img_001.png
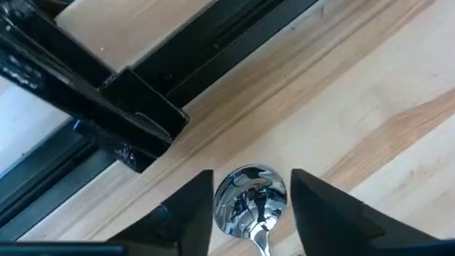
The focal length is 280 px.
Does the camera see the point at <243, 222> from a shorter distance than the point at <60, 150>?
No
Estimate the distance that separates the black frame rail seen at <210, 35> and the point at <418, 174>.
About 13.1 cm
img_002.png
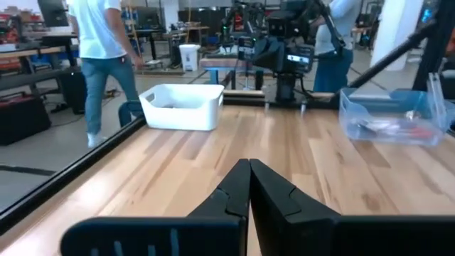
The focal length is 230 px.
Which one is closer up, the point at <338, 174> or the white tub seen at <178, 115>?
The point at <338, 174>
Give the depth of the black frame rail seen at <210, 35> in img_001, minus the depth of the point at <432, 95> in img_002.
-42.5 cm
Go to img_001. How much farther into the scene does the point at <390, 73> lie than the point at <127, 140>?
About 4.2 cm
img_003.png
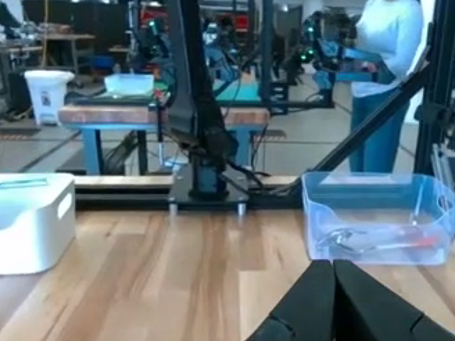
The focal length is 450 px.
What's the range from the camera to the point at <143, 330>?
About 42.8 cm
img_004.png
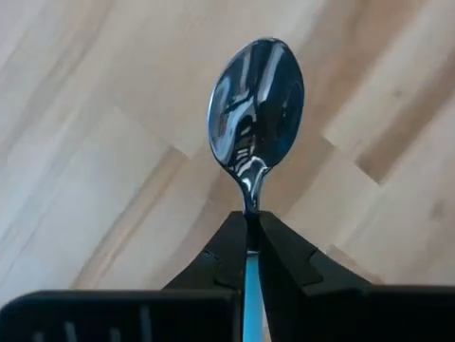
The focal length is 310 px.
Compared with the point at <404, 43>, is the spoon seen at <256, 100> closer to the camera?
Yes
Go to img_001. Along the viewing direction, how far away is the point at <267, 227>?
About 12.1 cm
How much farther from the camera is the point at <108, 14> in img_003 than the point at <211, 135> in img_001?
475.9 cm
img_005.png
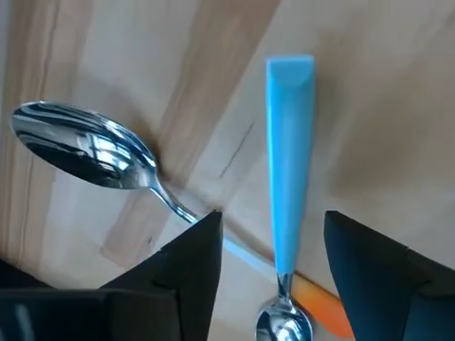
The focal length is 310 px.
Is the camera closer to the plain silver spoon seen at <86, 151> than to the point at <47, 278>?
Yes
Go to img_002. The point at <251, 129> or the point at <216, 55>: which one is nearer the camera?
The point at <251, 129>
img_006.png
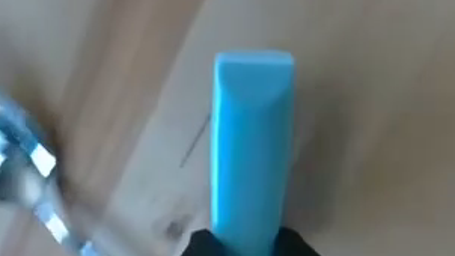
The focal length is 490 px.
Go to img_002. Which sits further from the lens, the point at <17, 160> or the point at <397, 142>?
The point at <17, 160>
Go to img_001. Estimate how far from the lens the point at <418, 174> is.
About 14.6 cm
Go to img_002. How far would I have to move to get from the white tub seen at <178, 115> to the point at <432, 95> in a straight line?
About 57.8 cm
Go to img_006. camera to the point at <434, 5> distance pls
About 8.5 cm
